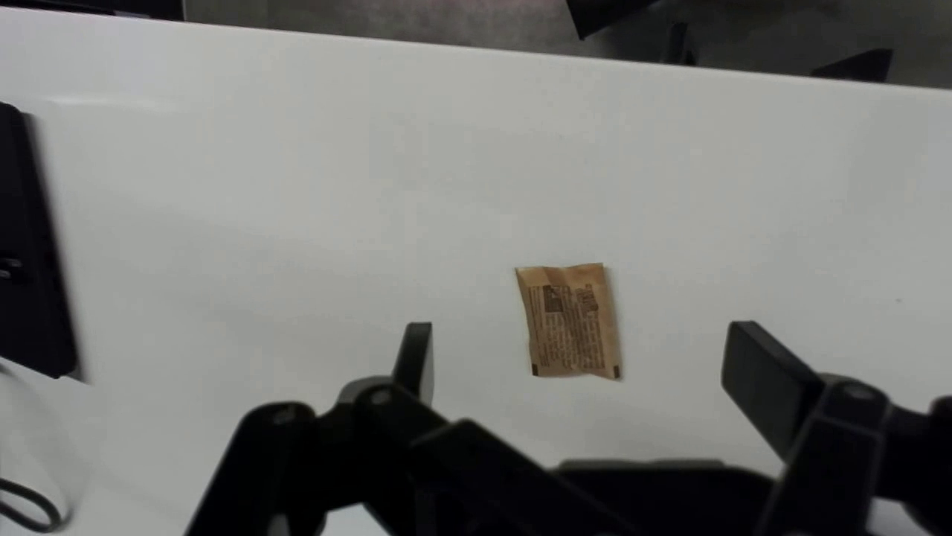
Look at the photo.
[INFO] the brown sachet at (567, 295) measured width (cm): 4.7
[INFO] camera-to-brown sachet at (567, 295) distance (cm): 28.2
